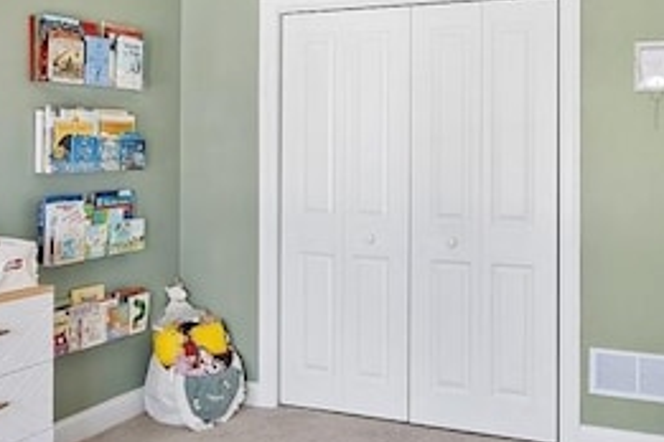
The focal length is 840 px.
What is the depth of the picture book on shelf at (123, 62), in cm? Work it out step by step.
Opposite edges: (124, 25), (124, 90)
True size ≈ 28.6 cm
Size in pixels = 90 − 25 = 65 px
Distance from the camera = focal length × true size / size in pixels = 840 × 28.6 / 65 = 369.6 cm
